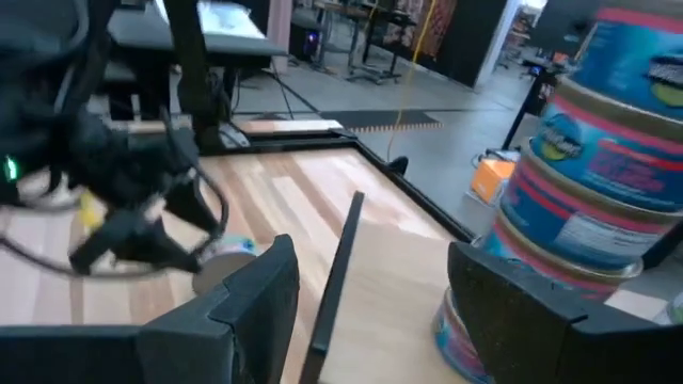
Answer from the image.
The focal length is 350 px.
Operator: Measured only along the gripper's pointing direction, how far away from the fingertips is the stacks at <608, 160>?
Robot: 62 mm.
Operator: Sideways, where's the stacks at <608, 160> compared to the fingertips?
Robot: Right by 114 mm.
